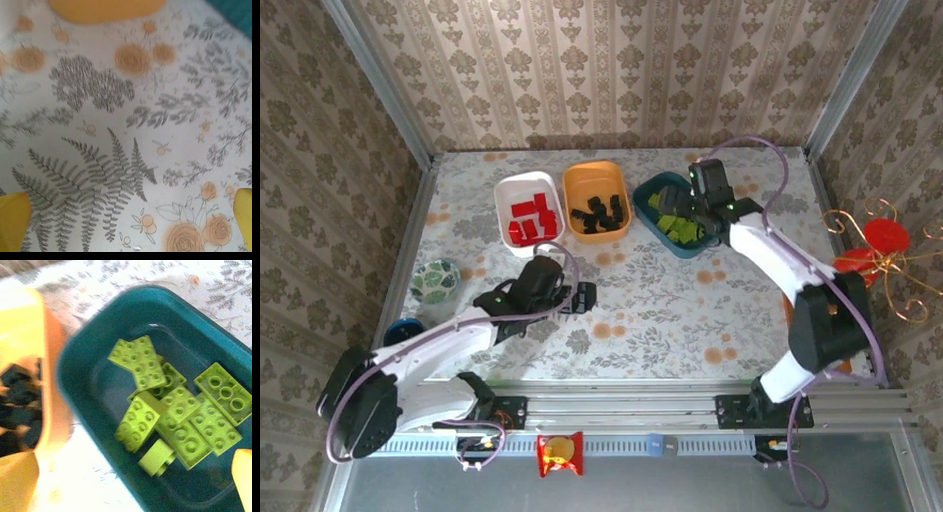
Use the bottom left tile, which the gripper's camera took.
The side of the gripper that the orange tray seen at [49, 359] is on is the left.
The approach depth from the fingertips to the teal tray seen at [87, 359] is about 7.6in.
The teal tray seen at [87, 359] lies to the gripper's left.
